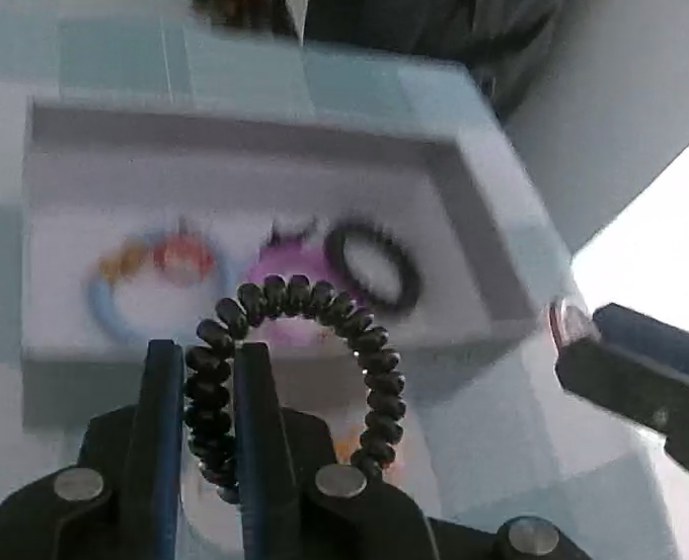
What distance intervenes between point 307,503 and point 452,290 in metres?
0.203

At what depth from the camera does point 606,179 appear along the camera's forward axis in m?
0.475

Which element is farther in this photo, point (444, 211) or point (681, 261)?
point (681, 261)

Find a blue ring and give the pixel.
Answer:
(103, 301)

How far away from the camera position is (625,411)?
0.559 ft

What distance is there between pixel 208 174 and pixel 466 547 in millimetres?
195

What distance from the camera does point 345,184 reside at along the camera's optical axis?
0.275m

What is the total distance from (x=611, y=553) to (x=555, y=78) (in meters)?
0.395

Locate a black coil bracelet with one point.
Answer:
[306,331]

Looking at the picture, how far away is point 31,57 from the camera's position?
0.270m

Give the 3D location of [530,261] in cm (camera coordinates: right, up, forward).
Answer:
(10.7, 0.8, 34.7)

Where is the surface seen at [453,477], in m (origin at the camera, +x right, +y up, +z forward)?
(0.048, -0.082, 0.252)

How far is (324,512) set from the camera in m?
0.079

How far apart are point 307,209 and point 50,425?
5.75 inches

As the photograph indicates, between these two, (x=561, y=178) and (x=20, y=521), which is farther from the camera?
(x=561, y=178)

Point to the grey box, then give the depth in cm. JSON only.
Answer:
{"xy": [458, 169], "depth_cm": 26.8}

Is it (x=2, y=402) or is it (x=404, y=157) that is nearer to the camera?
(x=2, y=402)

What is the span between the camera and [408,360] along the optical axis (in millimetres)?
211

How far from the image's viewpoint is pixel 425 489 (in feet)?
0.796

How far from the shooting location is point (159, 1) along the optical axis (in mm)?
1004
